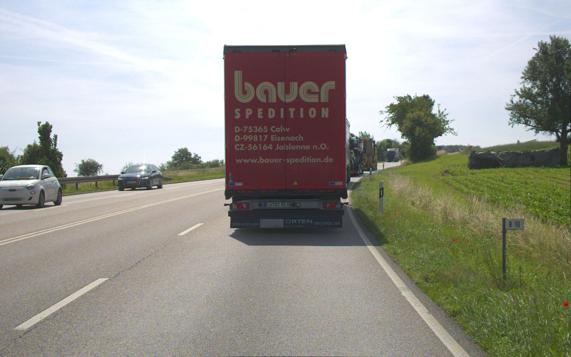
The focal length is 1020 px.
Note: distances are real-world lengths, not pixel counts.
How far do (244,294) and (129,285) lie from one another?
5.46 feet

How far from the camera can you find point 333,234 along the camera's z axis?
2113 centimetres

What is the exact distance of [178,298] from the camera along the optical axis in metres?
11.4

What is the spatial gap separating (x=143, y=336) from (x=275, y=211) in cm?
1445

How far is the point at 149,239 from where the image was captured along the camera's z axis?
1990 cm

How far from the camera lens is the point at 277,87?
20.8 metres

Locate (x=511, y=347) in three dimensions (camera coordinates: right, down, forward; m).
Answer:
(1.83, 1.38, 8.18)

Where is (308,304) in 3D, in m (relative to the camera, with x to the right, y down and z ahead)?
(0.27, 1.38, 10.99)

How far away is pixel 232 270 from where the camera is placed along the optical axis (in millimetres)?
14250

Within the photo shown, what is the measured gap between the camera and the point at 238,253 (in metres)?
17.0

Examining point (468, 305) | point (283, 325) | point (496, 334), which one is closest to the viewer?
point (496, 334)

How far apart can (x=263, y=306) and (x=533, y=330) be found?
3493 mm

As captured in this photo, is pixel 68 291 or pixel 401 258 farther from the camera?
pixel 401 258

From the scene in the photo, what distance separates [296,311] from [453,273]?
10.6 ft

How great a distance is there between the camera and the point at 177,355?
317 inches

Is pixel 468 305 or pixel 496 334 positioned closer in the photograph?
pixel 496 334

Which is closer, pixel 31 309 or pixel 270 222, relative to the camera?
pixel 31 309

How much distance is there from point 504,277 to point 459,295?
3.33ft

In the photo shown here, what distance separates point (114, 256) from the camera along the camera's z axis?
54.3 ft

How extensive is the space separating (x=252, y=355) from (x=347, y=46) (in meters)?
13.4

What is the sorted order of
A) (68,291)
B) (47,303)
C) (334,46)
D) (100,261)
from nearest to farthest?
1. (47,303)
2. (68,291)
3. (100,261)
4. (334,46)

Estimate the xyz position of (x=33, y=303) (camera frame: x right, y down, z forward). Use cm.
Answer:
(-272, 138, 1105)

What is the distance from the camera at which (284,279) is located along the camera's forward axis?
520 inches
